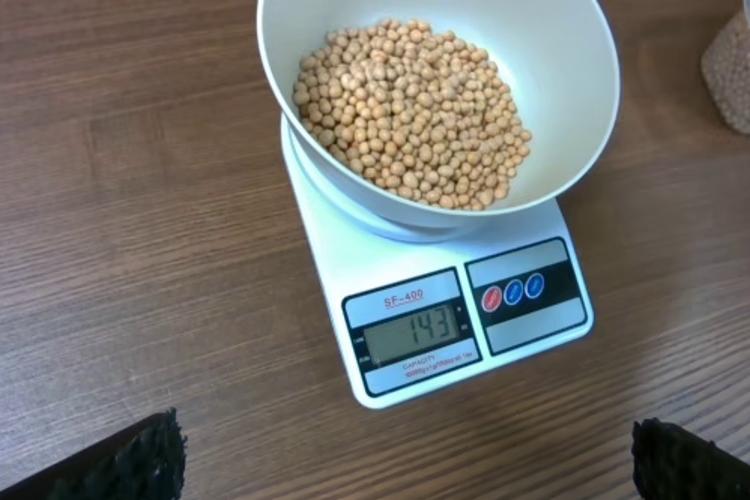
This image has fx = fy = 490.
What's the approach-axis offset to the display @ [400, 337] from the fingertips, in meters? Approx. 0.152 meters
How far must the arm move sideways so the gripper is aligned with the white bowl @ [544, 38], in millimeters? Right: 69 millimeters
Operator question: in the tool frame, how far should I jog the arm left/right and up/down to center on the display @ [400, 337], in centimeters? Left: 1.0 centimeters / down: 7.6 centimeters
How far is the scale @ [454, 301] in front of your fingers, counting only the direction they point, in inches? Approx. 6.6 inches
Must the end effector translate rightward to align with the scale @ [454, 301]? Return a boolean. True
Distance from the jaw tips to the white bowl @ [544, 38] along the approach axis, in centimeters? Approx. 22.6 centimeters
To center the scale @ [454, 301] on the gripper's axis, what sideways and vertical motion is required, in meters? Right: 0.019 meters / down: 0.064 meters
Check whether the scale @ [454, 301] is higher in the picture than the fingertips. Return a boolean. True
